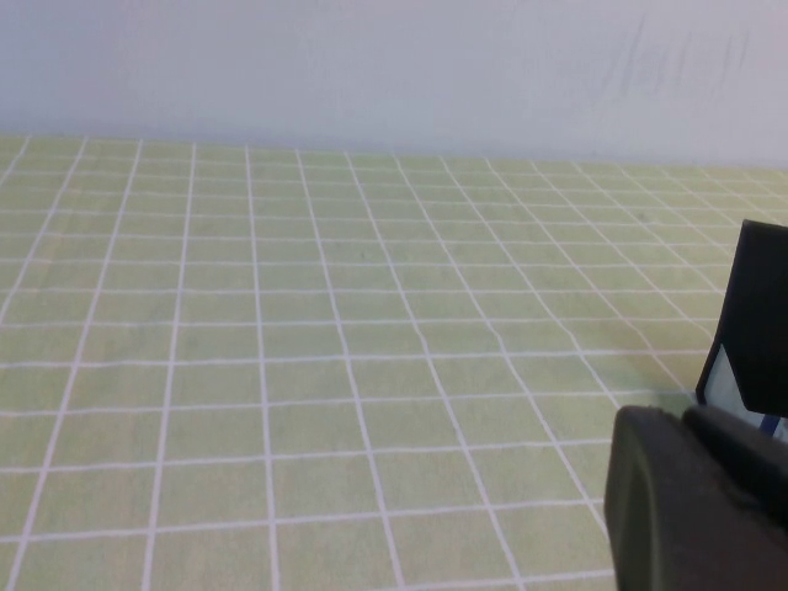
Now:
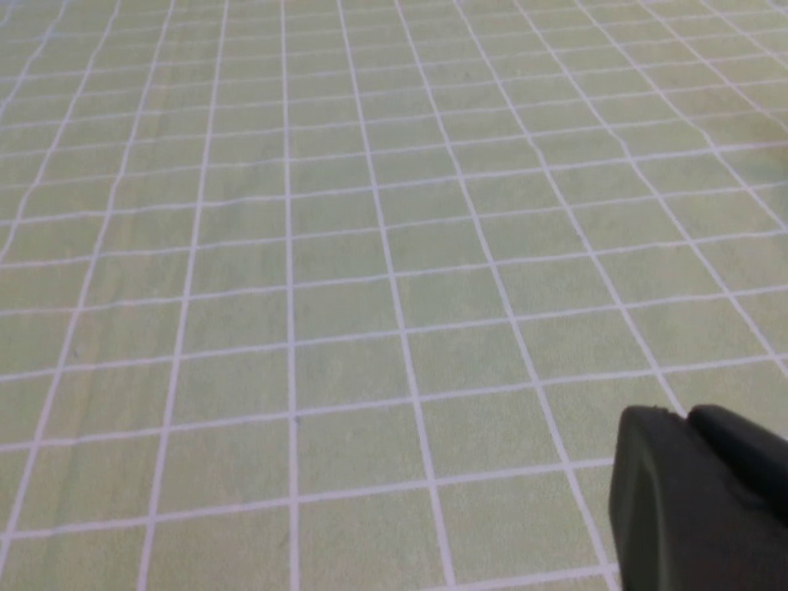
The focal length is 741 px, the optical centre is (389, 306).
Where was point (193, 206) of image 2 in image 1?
[69, 366]
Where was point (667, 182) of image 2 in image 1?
[538, 381]
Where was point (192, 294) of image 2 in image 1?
[53, 466]
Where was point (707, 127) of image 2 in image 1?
[575, 330]
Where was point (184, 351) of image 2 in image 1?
[33, 531]
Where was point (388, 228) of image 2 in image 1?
[270, 405]
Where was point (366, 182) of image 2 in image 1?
[253, 355]
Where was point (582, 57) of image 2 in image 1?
[469, 250]
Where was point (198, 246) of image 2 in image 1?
[68, 411]
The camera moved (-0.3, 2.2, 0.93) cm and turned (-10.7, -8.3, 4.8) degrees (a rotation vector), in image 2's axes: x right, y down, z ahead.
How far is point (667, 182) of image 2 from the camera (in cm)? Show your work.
In image 1: (538, 381)
Lens distortion: small
Without the rotation = (538, 381) rotated by (10.7, 8.3, -4.8) degrees = (654, 224)
Parallax in y = 224 - 182 = 42 px
Pixels from centre = 224 - 306 = -82 px
Depth = (focal length * move down - pixels from centre * move ahead) / parallax = (741 * 2.2 - (-82) * 0.93) / 42 = (1630.2 - (-76.26)) / 42 = 1706.46 / 42 = 40.6 cm
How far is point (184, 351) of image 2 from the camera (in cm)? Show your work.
In image 1: (33, 531)
Lens distortion: small
Without the rotation = (33, 531) rotated by (10.7, 8.3, -4.8) degrees = (181, 400)
Parallax in y = 400 - 351 = 49 px
Pixels from centre = 400 - 306 = 94 px
Depth = (focal length * move down - pixels from centre * move ahead) / parallax = (741 * 2.2 - 94 * 0.93) / 49 = (1630.2 - 87.42) / 49 = 1542.78 / 49 = 31.5 cm
